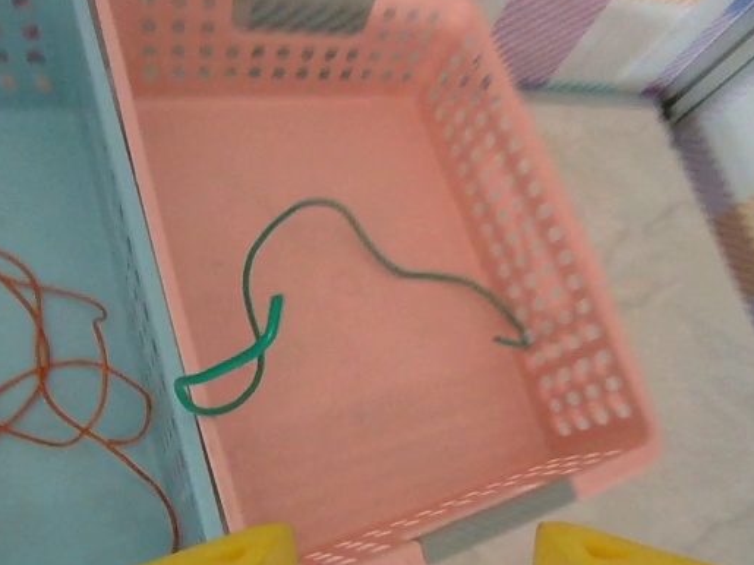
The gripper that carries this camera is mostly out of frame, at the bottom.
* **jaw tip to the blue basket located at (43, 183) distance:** 29.3cm
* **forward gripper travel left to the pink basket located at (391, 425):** 19.8cm
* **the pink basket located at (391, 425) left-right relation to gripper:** Left
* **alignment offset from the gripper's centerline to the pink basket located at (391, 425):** Left by 1.1cm, then down by 11.3cm
